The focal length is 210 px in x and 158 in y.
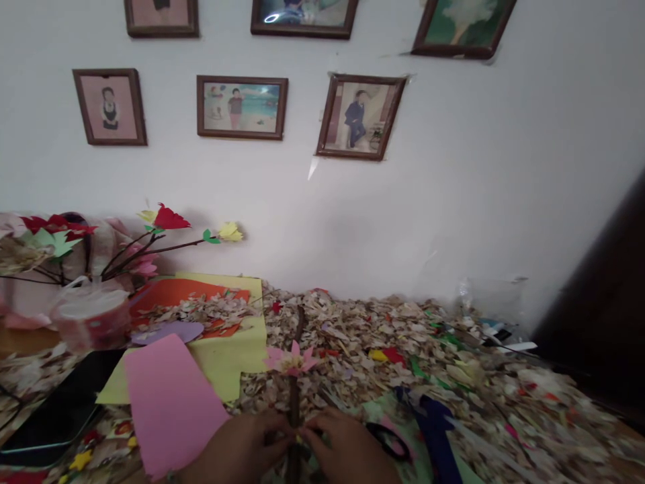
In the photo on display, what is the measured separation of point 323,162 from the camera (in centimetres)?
51.5

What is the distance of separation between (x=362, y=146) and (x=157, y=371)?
26.93 inches

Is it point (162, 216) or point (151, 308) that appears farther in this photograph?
point (151, 308)

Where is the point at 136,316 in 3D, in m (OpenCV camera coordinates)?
(-0.427, 0.231, 0.424)

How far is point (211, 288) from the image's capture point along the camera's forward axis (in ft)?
1.807

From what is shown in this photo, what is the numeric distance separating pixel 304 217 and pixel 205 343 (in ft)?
1.402

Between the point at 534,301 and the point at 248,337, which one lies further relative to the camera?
the point at 534,301

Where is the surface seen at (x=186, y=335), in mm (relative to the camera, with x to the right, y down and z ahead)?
(-257, 236, 365)

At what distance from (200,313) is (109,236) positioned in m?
0.314

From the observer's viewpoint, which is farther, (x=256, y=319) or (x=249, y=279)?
(x=249, y=279)

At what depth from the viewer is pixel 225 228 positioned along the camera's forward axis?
0.513m

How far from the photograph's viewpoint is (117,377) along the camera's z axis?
271 millimetres

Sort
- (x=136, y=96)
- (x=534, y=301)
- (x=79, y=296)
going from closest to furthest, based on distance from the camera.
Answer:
1. (x=79, y=296)
2. (x=136, y=96)
3. (x=534, y=301)

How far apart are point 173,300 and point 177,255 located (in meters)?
0.158

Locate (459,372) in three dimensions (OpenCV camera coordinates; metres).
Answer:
(0.245, 0.318, 0.448)

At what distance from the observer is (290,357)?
1.251ft

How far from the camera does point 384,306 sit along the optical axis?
25.60 inches

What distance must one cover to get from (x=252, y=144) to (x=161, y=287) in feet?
1.805

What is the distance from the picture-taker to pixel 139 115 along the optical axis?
42.0 cm

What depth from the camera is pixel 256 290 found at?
1.867ft

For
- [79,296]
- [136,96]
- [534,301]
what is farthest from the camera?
[534,301]

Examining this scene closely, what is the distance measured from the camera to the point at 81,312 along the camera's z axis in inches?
10.72

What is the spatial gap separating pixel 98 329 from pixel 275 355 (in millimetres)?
320
